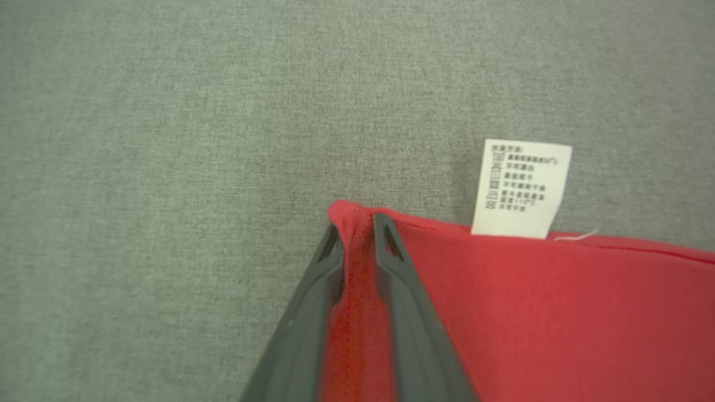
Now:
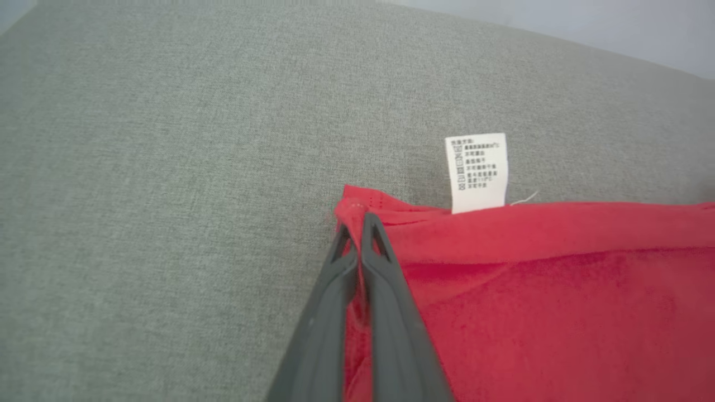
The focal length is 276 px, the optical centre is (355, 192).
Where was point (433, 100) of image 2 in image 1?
[443, 155]
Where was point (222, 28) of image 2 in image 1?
[99, 47]
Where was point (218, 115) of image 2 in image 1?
[95, 231]
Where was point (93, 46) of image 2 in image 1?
out of view
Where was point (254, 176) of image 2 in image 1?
[151, 345]
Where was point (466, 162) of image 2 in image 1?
moved
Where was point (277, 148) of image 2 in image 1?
[180, 289]
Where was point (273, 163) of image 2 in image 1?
[177, 319]
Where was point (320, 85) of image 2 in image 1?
[246, 148]
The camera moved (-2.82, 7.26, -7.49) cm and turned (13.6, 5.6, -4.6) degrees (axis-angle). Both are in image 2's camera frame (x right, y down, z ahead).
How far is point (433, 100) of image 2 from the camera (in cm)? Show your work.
Same point in image 1: (443, 155)
Lens distortion: small
With the camera's turn undone = (443, 155) rotated by (-13.6, -5.6, 4.6) degrees = (414, 227)
Disparity in y = 227 − 100 = 127 px
Pixels from centre = 227 − 192 = 35 px
Depth = (focal length × move down − pixels from centre × move ahead) ÷ disparity = (276 × 7.26 − 35 × (-7.49)) ÷ 127 = (2003.76 − (-262.15)) ÷ 127 = 2265.91 ÷ 127 = 17.8 cm
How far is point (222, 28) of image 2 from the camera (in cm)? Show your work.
Same point in image 1: (99, 47)
Lens distortion: too large to triangulate
Depth by eye ≈ 19.8 cm
